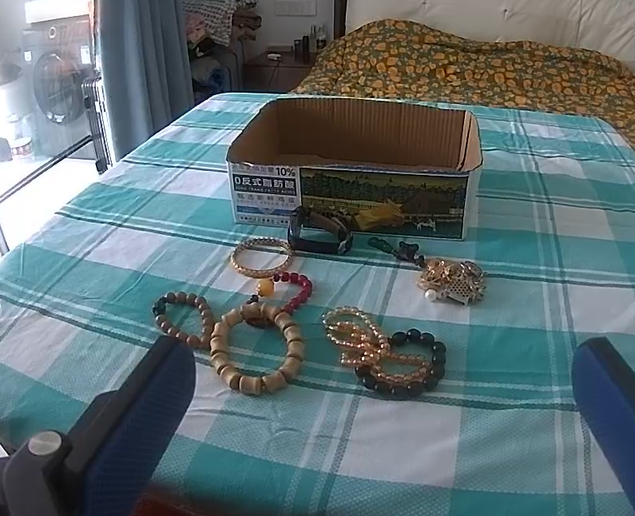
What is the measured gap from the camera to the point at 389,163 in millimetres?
709

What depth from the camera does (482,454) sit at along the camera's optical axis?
1.024 ft

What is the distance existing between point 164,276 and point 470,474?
353 millimetres

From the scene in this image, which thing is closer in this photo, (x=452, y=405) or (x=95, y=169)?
(x=452, y=405)

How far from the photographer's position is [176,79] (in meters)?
2.110

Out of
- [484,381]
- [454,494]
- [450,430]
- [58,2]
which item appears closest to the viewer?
[454,494]

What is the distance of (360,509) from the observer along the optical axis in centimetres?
28.7

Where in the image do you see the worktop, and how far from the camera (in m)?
(550, 405), 0.340 m

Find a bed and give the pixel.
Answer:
(550, 77)

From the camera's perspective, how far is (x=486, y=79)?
2.061 m

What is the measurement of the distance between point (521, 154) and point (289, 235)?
44.4 centimetres

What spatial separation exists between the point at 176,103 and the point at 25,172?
0.788 m

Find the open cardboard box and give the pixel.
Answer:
[355, 165]

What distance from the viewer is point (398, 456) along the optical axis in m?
0.319

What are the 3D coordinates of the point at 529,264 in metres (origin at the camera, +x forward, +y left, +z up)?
(0.494, -0.226, -0.011)

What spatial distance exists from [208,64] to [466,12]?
137.8 cm

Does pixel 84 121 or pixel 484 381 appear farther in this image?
pixel 84 121

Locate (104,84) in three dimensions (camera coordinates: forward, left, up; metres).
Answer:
(1.863, 0.930, 0.703)

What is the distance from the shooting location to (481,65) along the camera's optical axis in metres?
2.109

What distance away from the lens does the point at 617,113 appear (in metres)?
1.764
